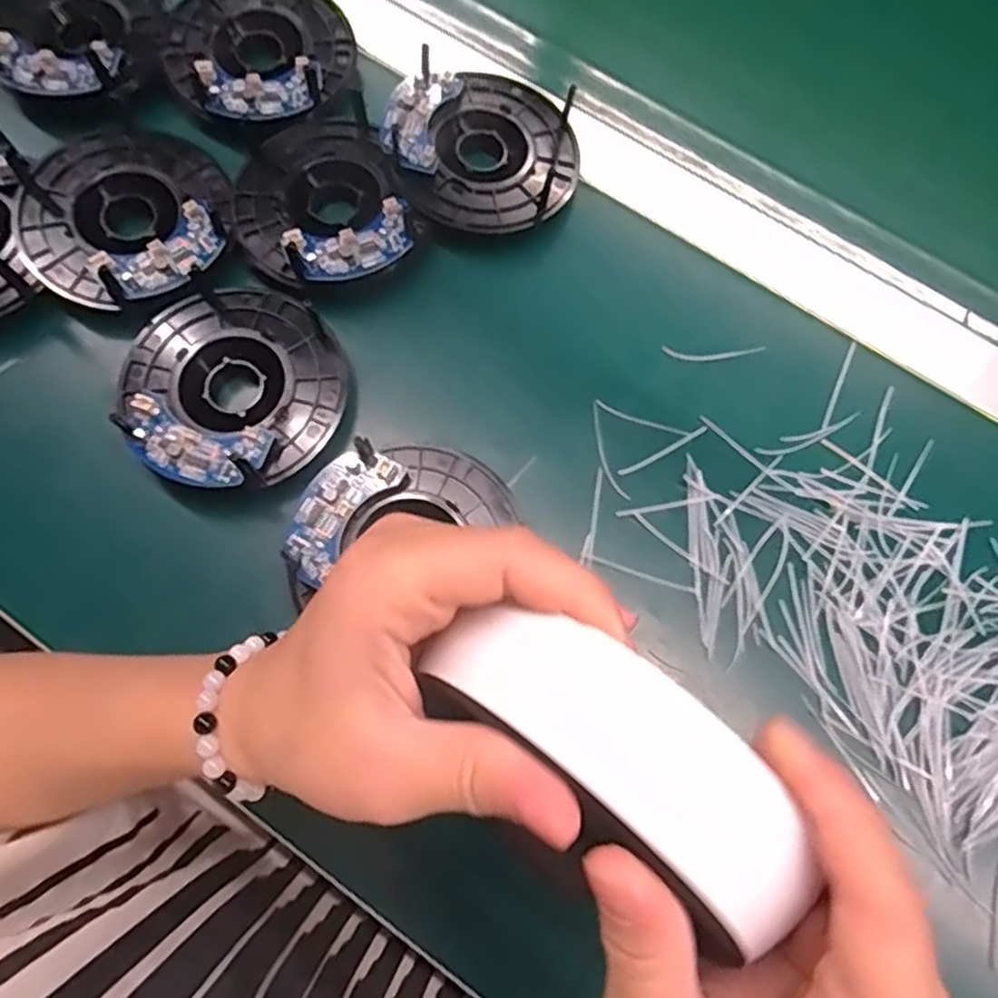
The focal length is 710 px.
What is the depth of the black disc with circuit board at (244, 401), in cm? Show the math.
Edges: (117, 388), (350, 388)
Real span ≈ 10.8 cm
Apparent span = 350 - 117 = 233 px
Distance = focal length × real span / apparent span = 710 × 10.8 / 233 = 32.9 cm
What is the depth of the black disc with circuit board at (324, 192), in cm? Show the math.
Edges: (293, 124), (362, 281)
Real span ≈ 8.6 cm
Apparent span = √((362 - 293)² + (281 - 124)²) = 171 px
Distance = focal length × real span / apparent span = 710 × 8.6 / 171 = 35.7 cm
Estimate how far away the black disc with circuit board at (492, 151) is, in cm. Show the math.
Edges: (380, 139), (577, 139)
Real span ≈ 10.2 cm
Apparent span = 577 - 380 = 197 px
Distance = focal length × real span / apparent span = 710 × 10.2 / 197 = 36.8 cm
